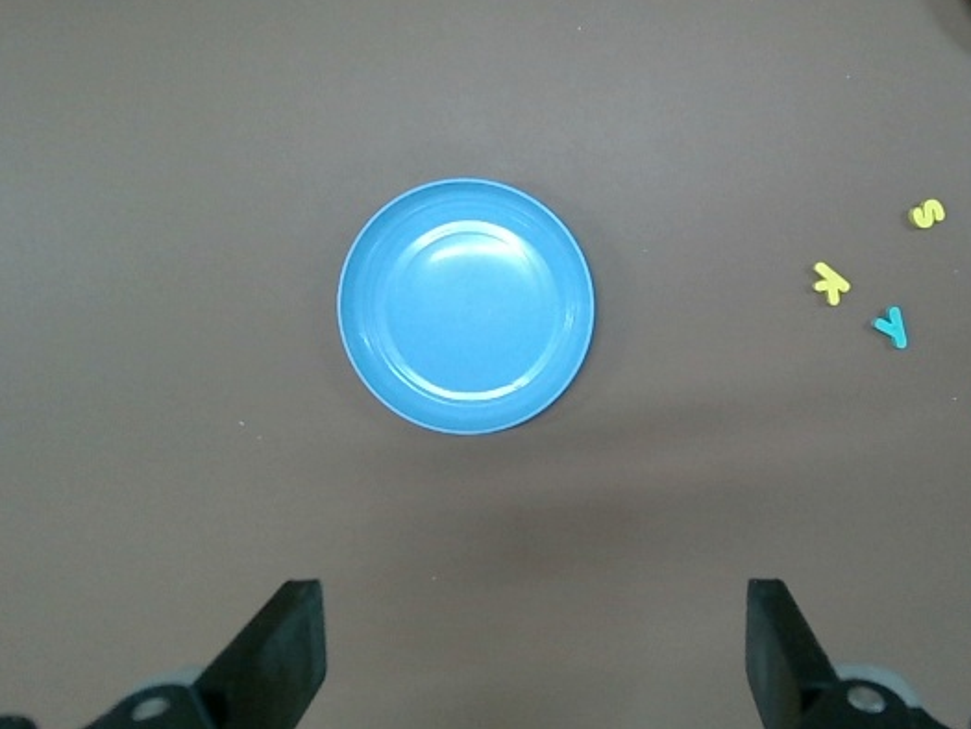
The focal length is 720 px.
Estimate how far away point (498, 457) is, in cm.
58.7
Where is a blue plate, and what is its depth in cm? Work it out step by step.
Position in the image: (463, 284)
Edges: (339, 307), (592, 307)
Size in the image = 592 − 339 = 253 px
Actual size ≈ 19.5 cm
Distance from the camera = focal length × actual size ÷ size in the image = 720 × 19.5 ÷ 253 = 55.5 cm
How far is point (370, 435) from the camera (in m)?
0.583
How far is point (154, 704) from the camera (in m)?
0.103
